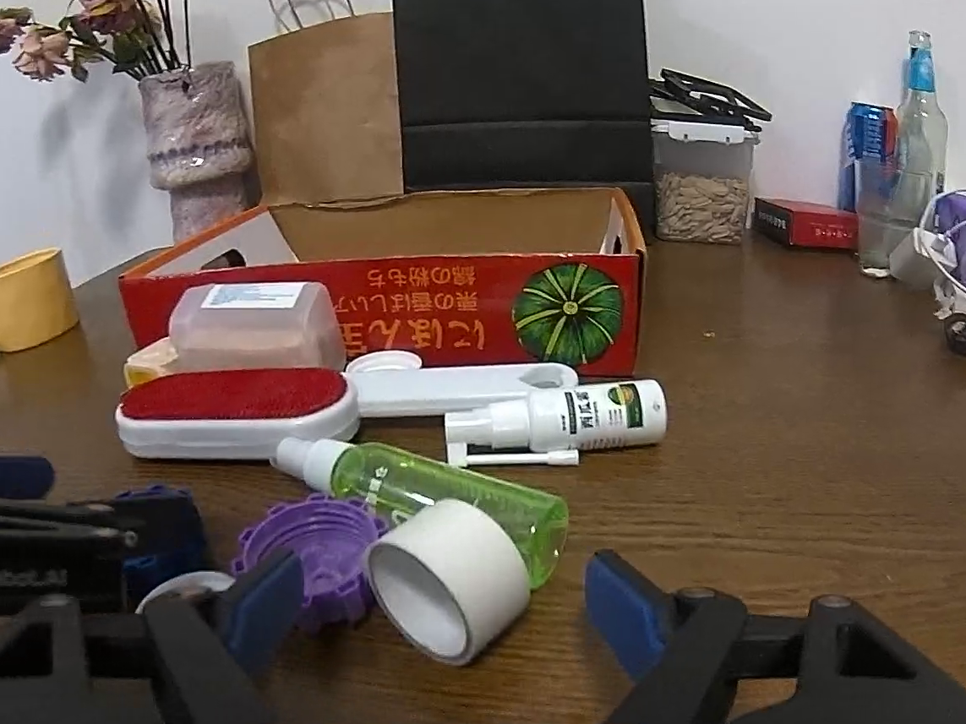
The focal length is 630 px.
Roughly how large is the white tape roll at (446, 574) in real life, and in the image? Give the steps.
Real span ≈ 4.2 cm
Edges: (403, 523), (497, 635)
Span in the image = √((497 − 403)² + (635 − 523)²) = 146 px
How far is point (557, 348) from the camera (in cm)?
33.7
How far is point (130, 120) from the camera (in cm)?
77.5
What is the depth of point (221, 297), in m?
0.318
